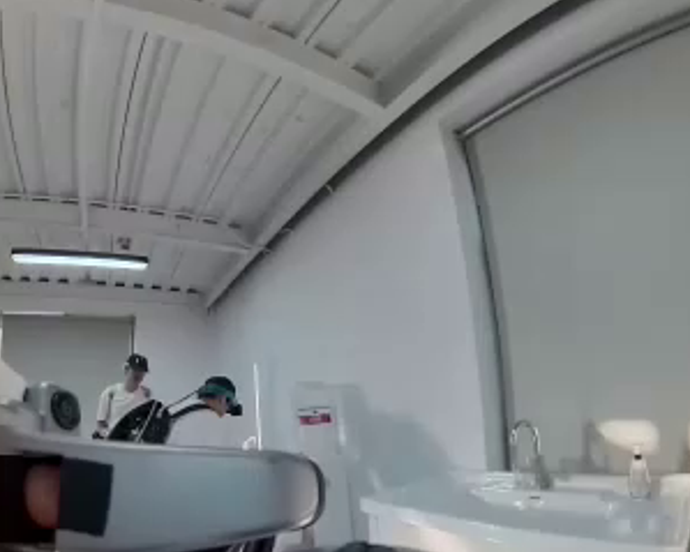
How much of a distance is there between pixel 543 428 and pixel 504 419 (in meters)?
0.18

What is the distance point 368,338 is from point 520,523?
1.33 metres

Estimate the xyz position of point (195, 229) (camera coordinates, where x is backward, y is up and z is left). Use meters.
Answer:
(-2.938, 0.420, 1.250)

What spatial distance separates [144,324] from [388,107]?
3.69 meters

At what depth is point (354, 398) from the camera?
1.90 meters

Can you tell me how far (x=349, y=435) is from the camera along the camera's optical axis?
6.164 feet

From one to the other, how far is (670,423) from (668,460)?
0.411 feet

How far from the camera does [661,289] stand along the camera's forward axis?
919 millimetres

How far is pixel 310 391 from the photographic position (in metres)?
1.93

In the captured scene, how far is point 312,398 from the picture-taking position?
1.91m

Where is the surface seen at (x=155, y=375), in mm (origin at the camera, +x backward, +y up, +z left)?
(-3824, -1066, 2279)

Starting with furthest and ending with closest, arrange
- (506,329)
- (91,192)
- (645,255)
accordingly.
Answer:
(91,192) → (506,329) → (645,255)

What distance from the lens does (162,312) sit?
13.668 ft

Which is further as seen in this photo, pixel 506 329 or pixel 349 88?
pixel 349 88

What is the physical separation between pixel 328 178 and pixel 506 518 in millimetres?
2161

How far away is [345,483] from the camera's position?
1.75m

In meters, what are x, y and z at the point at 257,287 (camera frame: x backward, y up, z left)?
(-3.395, -0.094, 0.845)

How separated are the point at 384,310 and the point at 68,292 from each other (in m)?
3.90

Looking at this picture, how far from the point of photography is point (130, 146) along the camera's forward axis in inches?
81.84

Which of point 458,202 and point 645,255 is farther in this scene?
point 458,202

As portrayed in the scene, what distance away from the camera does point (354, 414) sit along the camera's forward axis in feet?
6.14

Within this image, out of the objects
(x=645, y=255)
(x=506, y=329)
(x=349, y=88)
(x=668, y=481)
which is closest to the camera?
(x=668, y=481)

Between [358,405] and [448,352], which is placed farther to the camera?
[358,405]
